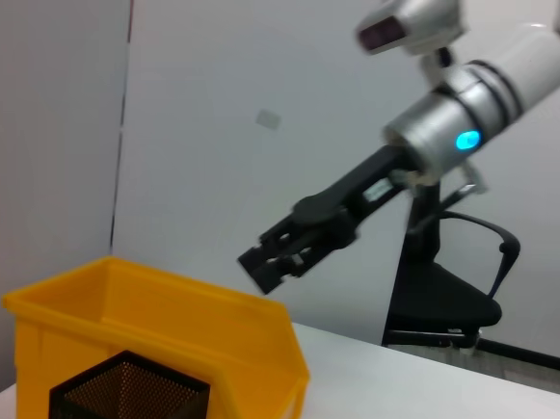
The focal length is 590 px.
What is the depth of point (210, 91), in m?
0.79
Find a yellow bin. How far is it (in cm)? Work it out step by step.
Pixel: (230, 339)
Edge pixels: (15, 338), (307, 382)
Size in the image = √((307 − 15)² + (382 − 338)²) = 295 px
Physical size ≈ 24.2 cm
Depth = focal length × physical size / size in the image = 590 × 24.2 / 295 = 48.4 cm
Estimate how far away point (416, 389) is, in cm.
65.9
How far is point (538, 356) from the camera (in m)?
2.67
